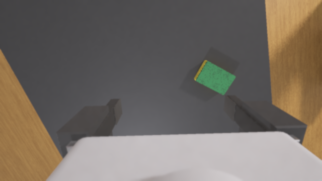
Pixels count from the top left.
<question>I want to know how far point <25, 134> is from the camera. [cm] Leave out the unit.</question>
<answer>151.7</answer>
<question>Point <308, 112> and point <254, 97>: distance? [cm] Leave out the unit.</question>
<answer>155.3</answer>
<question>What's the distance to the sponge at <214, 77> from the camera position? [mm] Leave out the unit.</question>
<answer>452</answer>
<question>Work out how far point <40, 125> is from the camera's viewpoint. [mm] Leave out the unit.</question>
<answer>1493</answer>
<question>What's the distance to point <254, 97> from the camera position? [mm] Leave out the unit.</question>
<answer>503</answer>
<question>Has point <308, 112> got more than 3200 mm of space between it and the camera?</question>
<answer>no</answer>
